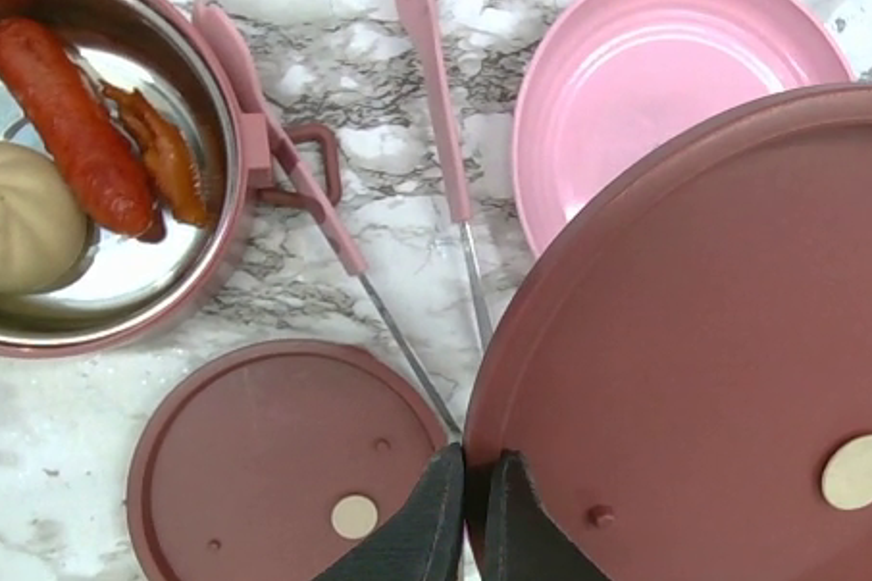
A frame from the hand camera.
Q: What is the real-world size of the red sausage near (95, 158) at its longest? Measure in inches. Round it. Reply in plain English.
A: The span of the red sausage near (95, 158) along its longest direction is 4 inches.
